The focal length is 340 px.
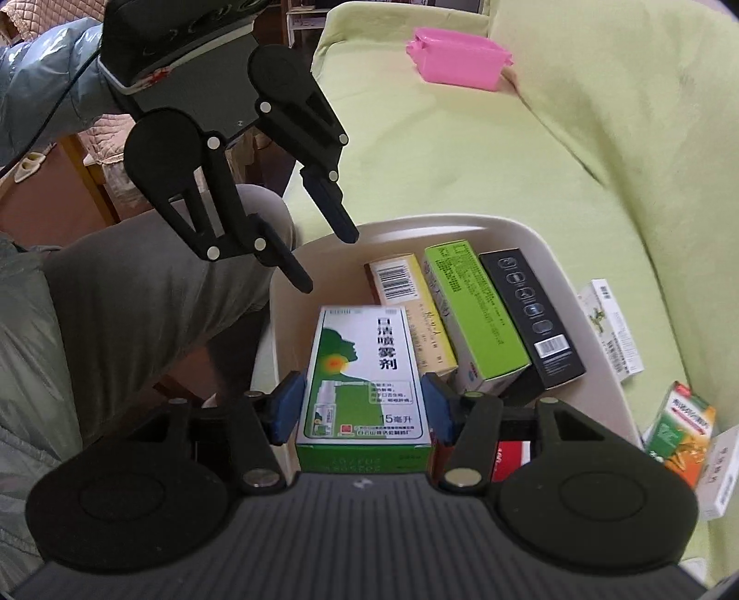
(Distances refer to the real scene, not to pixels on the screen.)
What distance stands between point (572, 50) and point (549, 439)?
822mm

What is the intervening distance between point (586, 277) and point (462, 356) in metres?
0.306

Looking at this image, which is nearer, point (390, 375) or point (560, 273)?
point (390, 375)

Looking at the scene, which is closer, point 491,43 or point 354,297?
point 354,297

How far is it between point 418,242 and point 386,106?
1.645 feet

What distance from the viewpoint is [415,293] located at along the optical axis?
265 mm

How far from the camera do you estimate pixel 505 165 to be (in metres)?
0.543

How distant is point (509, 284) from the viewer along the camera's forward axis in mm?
260

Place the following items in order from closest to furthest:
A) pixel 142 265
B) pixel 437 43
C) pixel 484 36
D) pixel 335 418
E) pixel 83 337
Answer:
pixel 335 418 < pixel 83 337 < pixel 142 265 < pixel 437 43 < pixel 484 36

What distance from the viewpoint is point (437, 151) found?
0.551 m

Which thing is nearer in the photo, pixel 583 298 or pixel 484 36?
pixel 583 298

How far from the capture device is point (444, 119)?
616mm

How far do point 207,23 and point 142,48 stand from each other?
3.4 cm

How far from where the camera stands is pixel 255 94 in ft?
0.561

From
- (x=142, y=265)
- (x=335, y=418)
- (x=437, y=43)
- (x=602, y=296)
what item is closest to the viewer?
(x=335, y=418)

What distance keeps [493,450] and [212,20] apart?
0.197 meters

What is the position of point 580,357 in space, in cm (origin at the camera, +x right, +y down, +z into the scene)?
(16.6, 4.6, 22.0)

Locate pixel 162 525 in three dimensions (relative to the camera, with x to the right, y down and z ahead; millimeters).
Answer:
(-32, 37, 39)

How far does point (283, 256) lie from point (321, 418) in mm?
104

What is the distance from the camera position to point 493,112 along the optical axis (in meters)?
0.651

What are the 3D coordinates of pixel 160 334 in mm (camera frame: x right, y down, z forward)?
(-190, 35, 282)

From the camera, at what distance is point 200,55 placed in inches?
5.42

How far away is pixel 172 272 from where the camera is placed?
0.285 m
